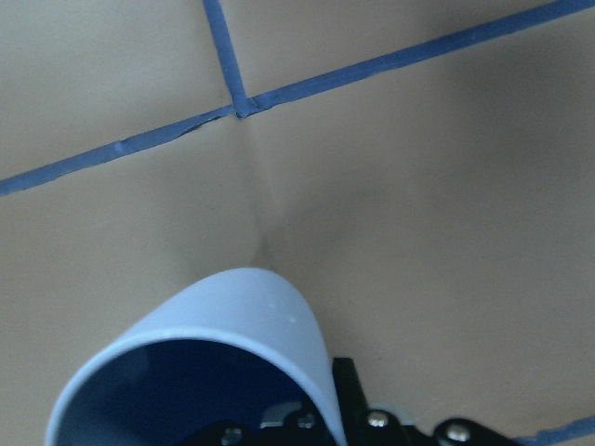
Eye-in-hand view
Depth of the point at (7, 377) from the viewer? Answer: 26 cm
Distance from the point at (7, 377) to the point at (85, 279)? Answer: 8 cm
Estimate the true distance between the point at (308, 402) and the point at (30, 146). Answer: 24 cm
How far away from the viewer does the point at (85, 279) sit? Answer: 26 cm
How far is the point at (204, 290) from me, looking through this camera? Answer: 19 cm
Looking at this photo, what's the depth of the point at (8, 76)? Answer: 26 cm
Give an estimate of the distance between the point at (8, 76) and the point at (204, 290). Answer: 19 cm
Give the depth of the point at (308, 402) relative to the camera. Answer: 13 cm
